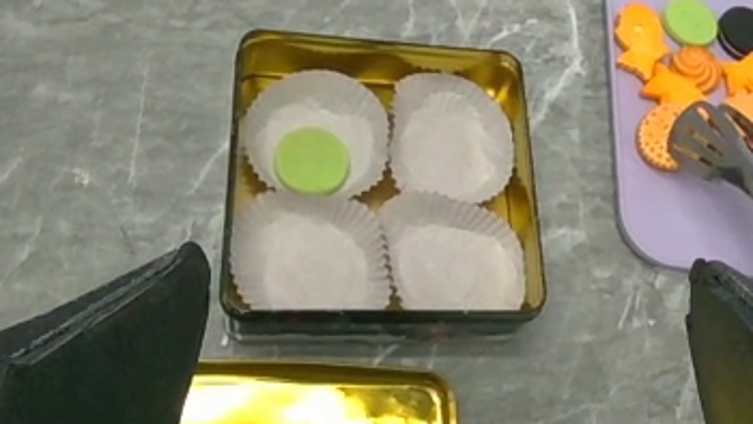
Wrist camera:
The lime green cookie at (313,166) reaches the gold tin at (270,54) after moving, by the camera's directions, 2.6 centimeters to the left, 6.6 centimeters up and 0.2 centimeters forward.
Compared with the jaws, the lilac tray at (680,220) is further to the right in the image.
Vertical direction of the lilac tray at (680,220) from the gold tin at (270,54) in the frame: down
